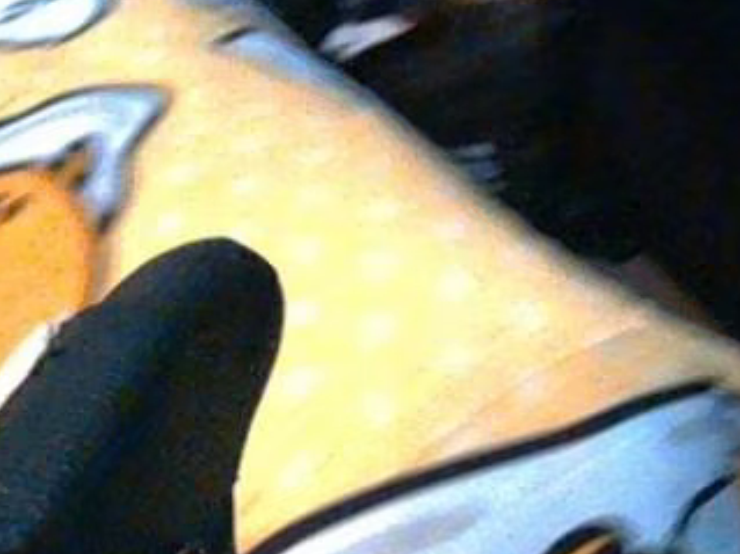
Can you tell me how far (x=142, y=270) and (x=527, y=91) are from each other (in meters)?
0.815

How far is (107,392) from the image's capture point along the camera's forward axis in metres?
0.072

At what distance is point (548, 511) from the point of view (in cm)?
22.8

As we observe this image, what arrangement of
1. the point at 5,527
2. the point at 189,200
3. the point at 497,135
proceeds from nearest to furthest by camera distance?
the point at 5,527
the point at 189,200
the point at 497,135

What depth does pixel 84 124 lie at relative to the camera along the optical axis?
0.363 meters

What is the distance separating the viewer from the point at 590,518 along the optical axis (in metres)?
0.229

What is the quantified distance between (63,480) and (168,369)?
14 mm

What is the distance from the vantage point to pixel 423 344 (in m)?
0.262

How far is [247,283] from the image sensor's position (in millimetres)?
95

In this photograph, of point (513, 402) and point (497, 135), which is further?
point (497, 135)

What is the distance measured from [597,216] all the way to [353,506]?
0.703m

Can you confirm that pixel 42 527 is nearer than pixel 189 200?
Yes

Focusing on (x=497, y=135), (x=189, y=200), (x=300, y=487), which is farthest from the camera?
(x=497, y=135)

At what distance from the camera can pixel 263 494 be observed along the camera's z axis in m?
0.239

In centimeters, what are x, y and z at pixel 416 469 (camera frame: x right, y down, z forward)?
(1.2, 4.7, 23.5)

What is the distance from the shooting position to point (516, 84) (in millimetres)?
874

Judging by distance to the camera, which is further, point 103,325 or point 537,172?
point 537,172

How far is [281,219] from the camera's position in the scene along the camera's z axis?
1.018 feet

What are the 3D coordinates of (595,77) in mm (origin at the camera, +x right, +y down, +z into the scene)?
(193, -172, 789)

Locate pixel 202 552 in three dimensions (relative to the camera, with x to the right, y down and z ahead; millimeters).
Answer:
(-14, 23, 84)

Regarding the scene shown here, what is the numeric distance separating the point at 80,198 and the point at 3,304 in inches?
1.78

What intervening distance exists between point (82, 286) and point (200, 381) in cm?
23.2

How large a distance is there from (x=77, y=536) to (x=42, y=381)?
14 mm
